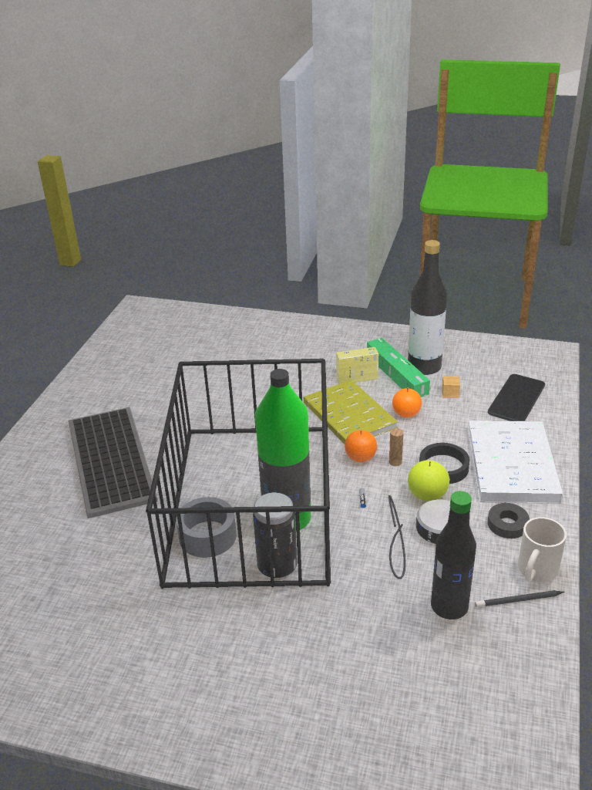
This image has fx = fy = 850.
* **the keyboard at pixel (110, 462) camera range:** 5.4 ft
* **depth difference (the box at pixel (399, 368) farther than the pen at pixel (517, 598)):** 1.6 ft
* **more remote of the book at pixel (351, 410) and pixel (122, 198):** pixel (122, 198)
* **distance camera to pixel (283, 425):** 4.5 ft
